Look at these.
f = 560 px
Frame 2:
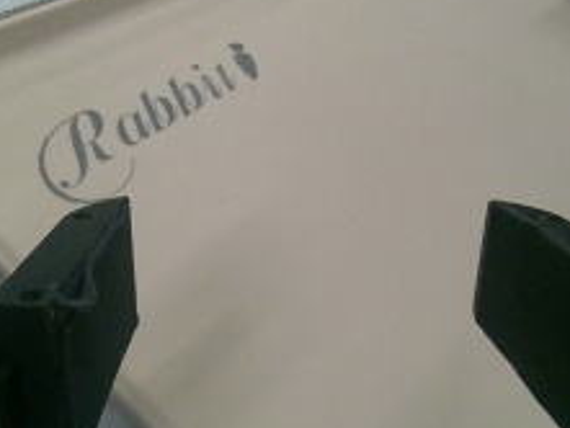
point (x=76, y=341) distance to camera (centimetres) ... 7.3
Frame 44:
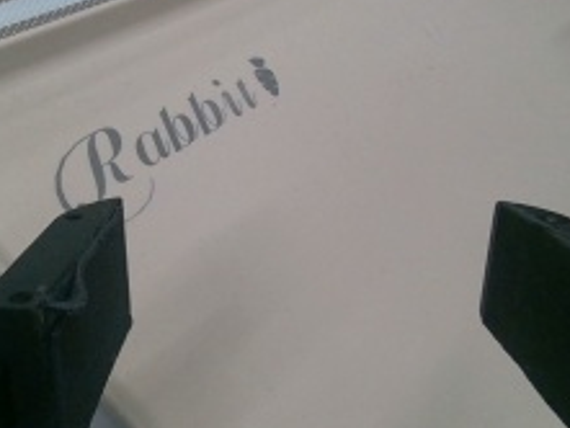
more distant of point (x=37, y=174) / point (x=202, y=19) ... point (x=202, y=19)
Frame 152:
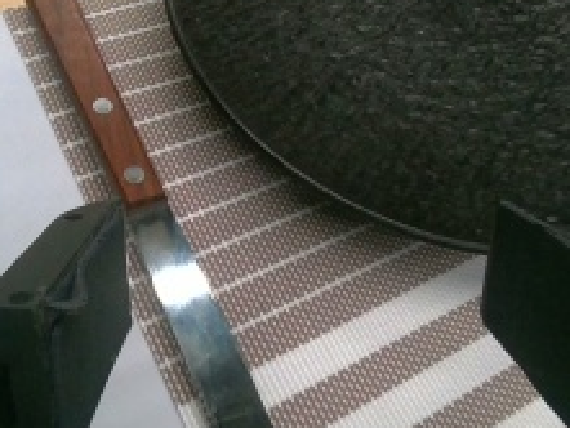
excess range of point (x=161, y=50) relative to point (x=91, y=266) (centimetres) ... 12.2
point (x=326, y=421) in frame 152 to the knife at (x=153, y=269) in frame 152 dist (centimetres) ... 6.4
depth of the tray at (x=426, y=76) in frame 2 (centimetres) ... 25.9
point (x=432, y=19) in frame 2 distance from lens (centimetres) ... 28.8
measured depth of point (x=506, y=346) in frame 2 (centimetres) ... 9.9
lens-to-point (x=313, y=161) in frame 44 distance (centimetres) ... 20.3
